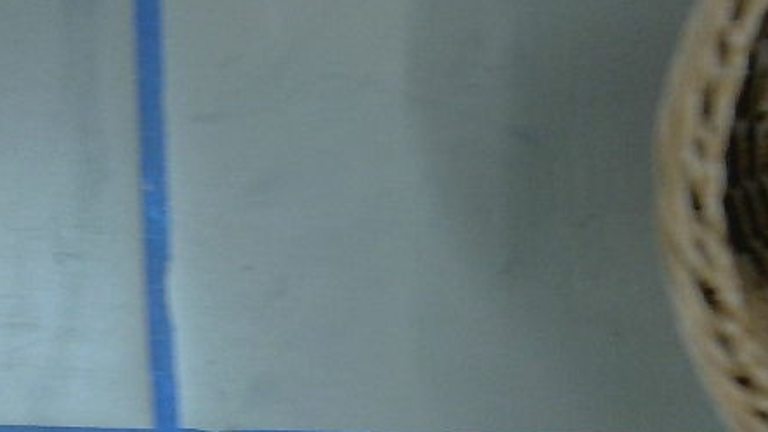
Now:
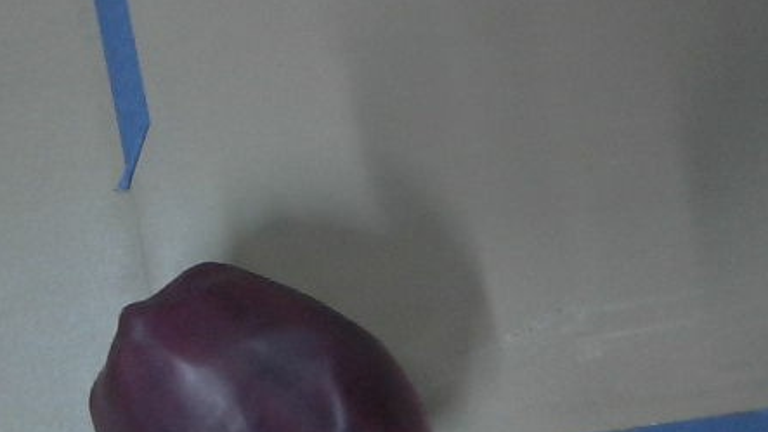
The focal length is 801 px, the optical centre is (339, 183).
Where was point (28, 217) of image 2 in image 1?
out of view
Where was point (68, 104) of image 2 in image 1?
out of view
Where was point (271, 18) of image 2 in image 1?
out of view
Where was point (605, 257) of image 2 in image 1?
out of view
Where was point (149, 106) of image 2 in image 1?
out of view
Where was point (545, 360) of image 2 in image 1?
out of view
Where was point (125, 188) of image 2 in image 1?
out of view
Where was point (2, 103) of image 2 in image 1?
out of view
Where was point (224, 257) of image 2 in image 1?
out of view
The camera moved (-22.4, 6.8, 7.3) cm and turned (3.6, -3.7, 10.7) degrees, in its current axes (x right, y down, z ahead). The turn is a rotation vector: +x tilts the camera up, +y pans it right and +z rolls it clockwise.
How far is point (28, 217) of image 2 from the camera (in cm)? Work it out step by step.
In image 1: out of view, so can't triangulate
Estimated depth ≈ 24.4 cm
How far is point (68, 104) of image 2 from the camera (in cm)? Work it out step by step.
In image 1: out of view, so can't triangulate
Estimated depth ≈ 24.1 cm
